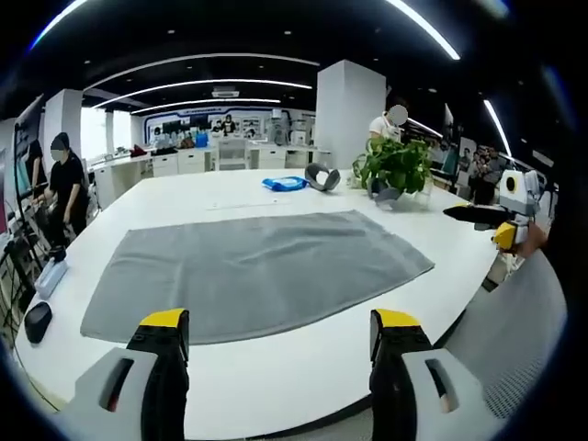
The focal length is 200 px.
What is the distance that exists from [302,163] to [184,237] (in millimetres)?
4072

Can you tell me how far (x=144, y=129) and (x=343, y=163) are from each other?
6.541 m

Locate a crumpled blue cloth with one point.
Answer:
(283, 184)

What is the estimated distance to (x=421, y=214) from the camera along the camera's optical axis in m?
0.665

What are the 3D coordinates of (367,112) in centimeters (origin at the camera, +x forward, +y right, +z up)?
(306.8, 156.7, 214.4)

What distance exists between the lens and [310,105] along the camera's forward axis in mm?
5415

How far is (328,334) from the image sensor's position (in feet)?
0.726

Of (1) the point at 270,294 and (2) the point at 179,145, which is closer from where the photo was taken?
(1) the point at 270,294

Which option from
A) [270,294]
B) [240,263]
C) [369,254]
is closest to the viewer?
[270,294]

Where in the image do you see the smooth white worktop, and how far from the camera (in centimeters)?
(276, 386), 15.4 centimeters

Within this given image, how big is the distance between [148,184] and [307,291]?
994 millimetres

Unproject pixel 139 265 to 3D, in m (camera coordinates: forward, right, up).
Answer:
(0.293, -0.289, -0.083)

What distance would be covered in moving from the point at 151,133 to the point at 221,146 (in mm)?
4796

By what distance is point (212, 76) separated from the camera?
3.811m

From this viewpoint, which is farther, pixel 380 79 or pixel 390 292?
pixel 380 79

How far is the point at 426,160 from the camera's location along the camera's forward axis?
67.3cm

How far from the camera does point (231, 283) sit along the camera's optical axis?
0.969 feet

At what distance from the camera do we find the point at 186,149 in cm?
295.2

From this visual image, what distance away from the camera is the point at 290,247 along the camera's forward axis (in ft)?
1.325
